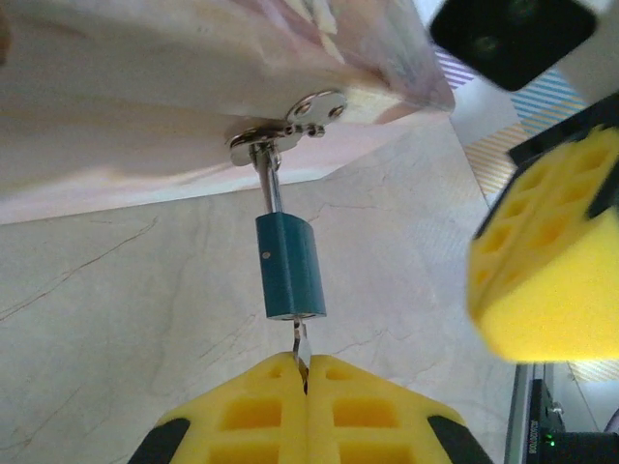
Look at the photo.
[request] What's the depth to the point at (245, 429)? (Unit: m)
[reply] 0.061 meters
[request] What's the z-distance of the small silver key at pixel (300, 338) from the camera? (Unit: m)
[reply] 0.090 meters
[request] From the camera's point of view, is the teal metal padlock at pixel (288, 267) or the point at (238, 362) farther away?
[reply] the point at (238, 362)
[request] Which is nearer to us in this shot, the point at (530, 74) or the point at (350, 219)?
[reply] the point at (530, 74)
